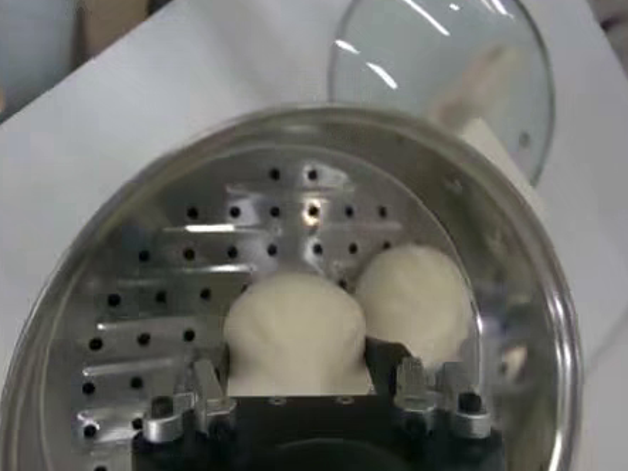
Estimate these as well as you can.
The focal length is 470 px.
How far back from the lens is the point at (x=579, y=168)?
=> 58.8 cm
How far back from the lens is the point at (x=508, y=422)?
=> 31.0 cm
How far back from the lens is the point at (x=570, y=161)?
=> 58.2 cm
